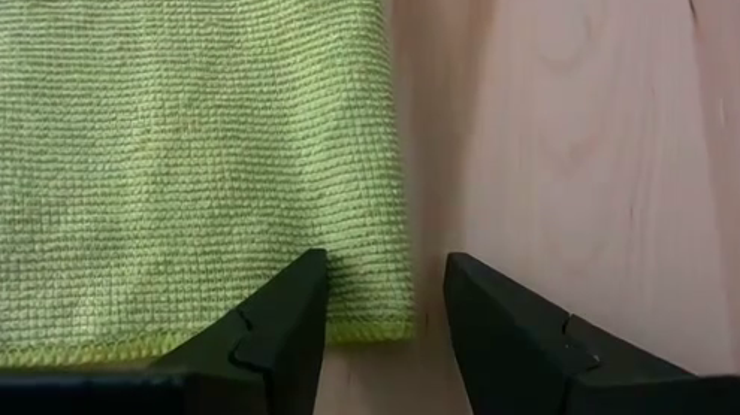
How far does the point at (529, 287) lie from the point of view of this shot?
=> Estimated at 11.3 cm.
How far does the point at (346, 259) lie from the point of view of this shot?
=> Estimated at 10.5 cm.
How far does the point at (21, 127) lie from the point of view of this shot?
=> Estimated at 10.5 cm.
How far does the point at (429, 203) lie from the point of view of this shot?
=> Estimated at 11.5 cm.
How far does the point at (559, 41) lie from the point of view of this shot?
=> Estimated at 12.6 cm.
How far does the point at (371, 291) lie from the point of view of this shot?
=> Estimated at 10.2 cm.
